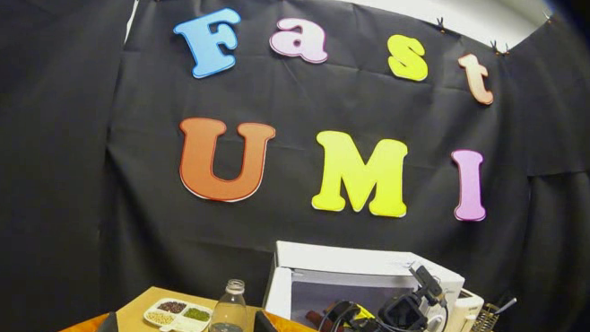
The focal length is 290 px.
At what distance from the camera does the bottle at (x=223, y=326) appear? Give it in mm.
379
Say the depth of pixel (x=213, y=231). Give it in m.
0.831
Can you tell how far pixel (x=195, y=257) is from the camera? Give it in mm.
804
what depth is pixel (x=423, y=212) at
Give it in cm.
93.3
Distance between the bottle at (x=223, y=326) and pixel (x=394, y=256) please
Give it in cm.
47.0
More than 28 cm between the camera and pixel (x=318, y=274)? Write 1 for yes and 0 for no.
1
